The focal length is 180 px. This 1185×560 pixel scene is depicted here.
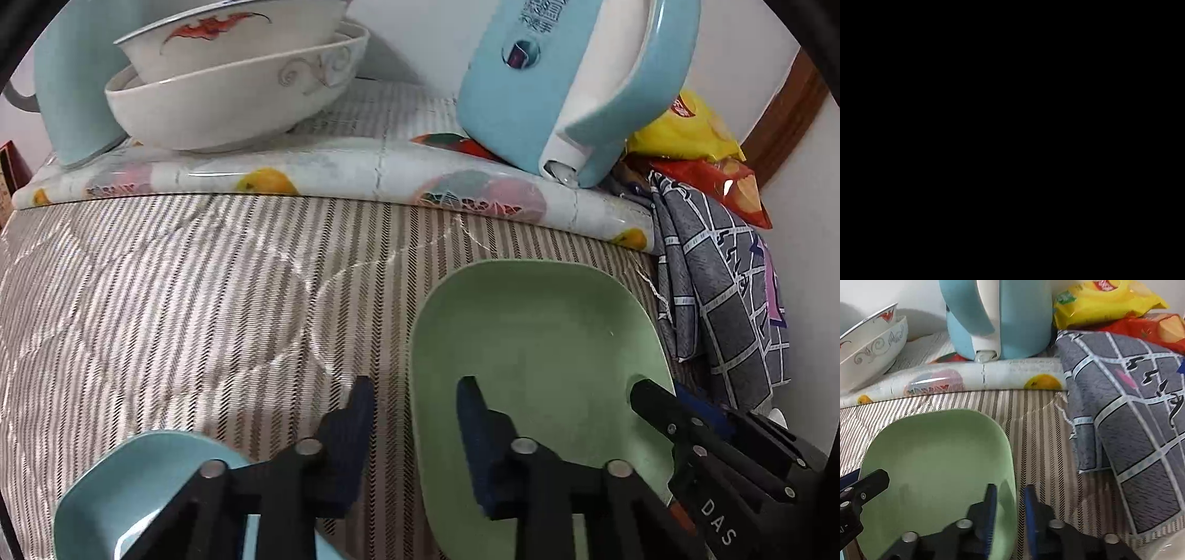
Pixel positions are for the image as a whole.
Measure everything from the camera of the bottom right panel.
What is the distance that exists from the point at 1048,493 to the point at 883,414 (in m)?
0.221

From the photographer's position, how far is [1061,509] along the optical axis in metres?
0.124

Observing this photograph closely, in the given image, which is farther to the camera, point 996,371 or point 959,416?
point 996,371

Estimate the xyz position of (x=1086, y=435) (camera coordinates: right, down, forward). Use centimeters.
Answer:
(5.9, 1.1, 13.4)

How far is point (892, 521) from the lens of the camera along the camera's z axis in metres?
0.117

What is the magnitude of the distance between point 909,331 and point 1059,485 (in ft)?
1.329

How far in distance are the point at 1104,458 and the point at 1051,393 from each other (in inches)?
3.67

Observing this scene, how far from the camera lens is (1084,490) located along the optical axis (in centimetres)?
13.2

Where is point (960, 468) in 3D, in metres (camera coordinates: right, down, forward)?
(-0.046, 0.042, 0.146)

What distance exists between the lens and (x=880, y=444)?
138mm

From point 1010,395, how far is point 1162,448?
15.4 centimetres

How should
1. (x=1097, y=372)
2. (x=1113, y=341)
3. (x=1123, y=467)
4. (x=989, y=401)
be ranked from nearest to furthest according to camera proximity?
(x=1123, y=467)
(x=1097, y=372)
(x=1113, y=341)
(x=989, y=401)

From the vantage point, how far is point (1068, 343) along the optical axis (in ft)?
0.472

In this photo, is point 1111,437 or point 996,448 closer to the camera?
point 1111,437

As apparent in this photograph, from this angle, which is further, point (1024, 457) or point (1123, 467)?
point (1024, 457)

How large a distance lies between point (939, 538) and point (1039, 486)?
0.306ft

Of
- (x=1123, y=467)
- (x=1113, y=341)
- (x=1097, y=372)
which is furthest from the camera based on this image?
(x=1113, y=341)

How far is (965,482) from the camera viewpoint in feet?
0.460

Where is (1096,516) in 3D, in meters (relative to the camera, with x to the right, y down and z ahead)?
(0.069, 0.075, 0.118)

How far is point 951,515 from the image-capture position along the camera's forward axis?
12.4cm

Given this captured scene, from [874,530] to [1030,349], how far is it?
25.7cm

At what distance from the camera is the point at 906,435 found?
15.0cm

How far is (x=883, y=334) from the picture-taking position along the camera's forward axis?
0.183 m
